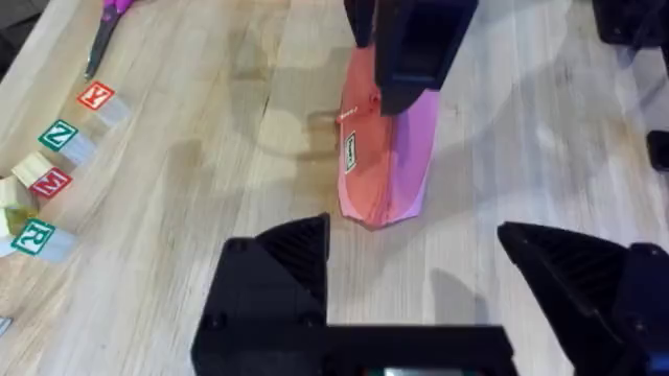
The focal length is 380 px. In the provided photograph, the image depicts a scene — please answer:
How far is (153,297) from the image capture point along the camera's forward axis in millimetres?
346

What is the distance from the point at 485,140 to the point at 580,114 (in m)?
0.112

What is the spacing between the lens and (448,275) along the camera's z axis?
34.7 centimetres

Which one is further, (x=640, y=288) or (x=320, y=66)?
(x=320, y=66)

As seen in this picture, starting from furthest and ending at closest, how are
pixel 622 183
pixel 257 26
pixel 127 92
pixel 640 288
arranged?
pixel 257 26
pixel 127 92
pixel 622 183
pixel 640 288

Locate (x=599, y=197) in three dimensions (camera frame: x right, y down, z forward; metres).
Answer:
(0.263, 0.005, 0.374)

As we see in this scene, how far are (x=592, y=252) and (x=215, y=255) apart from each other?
0.972ft

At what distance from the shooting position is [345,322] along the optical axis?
33.4 cm

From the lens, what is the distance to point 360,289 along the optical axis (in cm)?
34.4

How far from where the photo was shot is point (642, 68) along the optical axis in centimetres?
43.6

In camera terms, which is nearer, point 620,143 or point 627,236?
point 627,236

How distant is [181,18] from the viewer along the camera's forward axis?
48.0 cm

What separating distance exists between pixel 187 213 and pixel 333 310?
6.75 inches

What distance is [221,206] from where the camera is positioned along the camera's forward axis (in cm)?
37.9

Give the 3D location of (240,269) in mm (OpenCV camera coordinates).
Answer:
(-35, 30, 148)

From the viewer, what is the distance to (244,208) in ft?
1.237

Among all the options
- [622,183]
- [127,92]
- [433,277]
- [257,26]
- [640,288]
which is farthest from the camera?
[257,26]

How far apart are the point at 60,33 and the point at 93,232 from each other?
0.914 ft

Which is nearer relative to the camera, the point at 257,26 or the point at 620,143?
the point at 620,143

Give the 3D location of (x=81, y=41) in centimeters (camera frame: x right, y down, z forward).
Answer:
(-30.8, -18.6, 46.9)

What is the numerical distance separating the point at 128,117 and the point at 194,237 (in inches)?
6.61

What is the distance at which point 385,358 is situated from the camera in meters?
0.102

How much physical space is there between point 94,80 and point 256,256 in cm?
41.0
